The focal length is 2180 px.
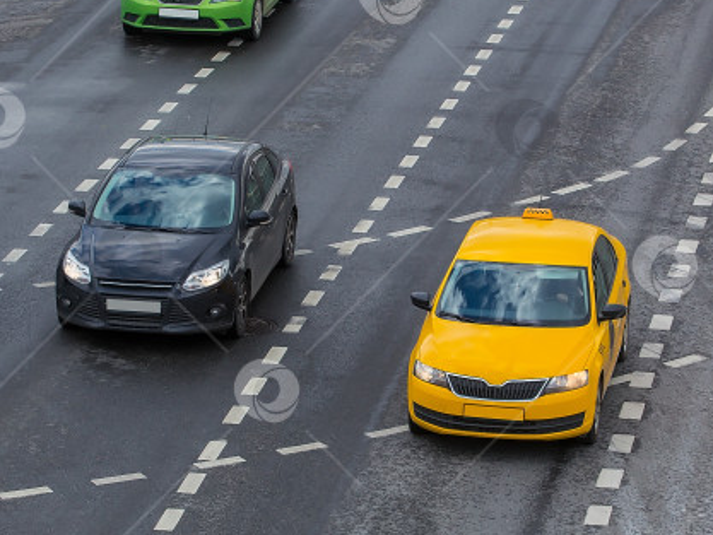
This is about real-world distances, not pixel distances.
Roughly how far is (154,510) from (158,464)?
1.01 meters

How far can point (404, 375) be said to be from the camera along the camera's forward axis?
73.3 ft

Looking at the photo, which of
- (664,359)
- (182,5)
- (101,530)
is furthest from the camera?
(182,5)

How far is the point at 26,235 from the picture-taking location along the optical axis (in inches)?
1027

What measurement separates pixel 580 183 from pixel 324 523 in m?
10.1

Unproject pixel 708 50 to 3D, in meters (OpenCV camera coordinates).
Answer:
(5.38, -3.32, 33.29)

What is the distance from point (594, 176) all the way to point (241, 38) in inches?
311

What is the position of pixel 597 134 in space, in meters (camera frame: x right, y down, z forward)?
(3.30, -1.82, 29.80)

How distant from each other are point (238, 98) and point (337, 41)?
3192 mm

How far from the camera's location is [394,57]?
109 ft

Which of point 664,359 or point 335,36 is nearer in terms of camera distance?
point 664,359

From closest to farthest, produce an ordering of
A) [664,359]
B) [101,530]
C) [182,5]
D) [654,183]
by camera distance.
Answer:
[101,530] < [664,359] < [654,183] < [182,5]

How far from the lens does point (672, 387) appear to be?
22.0 m

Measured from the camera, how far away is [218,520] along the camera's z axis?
1899 centimetres

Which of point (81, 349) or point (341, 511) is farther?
point (81, 349)

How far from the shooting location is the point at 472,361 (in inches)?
802

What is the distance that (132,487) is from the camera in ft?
64.4

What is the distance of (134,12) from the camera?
33358 mm

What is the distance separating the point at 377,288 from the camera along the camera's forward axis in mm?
24670

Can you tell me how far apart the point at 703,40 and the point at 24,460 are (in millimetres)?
16843

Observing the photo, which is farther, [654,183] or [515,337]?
[654,183]

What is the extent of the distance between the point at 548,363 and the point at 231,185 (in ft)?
16.9

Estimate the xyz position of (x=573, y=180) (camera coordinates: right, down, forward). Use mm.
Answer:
(2801, -1125, 28094)
